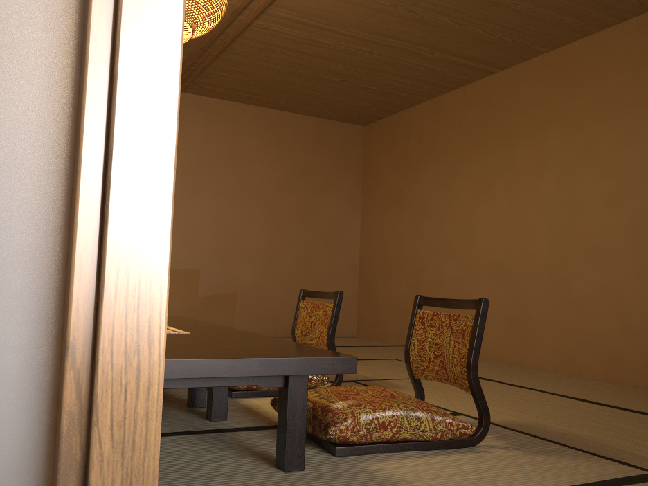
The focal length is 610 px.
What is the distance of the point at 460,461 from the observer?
2044mm

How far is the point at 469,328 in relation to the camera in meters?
2.33

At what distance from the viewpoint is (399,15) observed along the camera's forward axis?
4.37m

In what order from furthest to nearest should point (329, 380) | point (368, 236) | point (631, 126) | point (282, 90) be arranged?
point (368, 236), point (282, 90), point (631, 126), point (329, 380)

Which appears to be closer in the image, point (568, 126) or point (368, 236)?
point (568, 126)

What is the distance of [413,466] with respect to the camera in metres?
1.96

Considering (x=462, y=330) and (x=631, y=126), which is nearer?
(x=462, y=330)

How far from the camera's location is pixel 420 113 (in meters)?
6.36

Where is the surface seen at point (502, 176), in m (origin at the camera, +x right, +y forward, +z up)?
(1.52, 5.26, 0.57)

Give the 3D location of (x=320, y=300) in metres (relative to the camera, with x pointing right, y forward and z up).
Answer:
(-0.04, 6.96, -0.66)

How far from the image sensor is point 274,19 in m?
4.51

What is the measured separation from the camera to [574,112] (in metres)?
4.64

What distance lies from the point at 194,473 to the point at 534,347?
11.9 feet

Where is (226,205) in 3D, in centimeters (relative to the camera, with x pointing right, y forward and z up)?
(-103, 648, 40)

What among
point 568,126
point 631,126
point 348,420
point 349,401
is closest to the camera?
point 348,420

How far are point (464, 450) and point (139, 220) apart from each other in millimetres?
2182

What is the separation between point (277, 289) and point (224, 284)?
0.61 meters

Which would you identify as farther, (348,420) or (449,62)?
(449,62)

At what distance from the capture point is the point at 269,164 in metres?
6.73

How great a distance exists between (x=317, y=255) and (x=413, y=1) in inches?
133

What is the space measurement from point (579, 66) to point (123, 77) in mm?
4996

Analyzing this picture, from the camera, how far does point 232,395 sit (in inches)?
117

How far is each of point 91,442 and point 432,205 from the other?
19.6ft
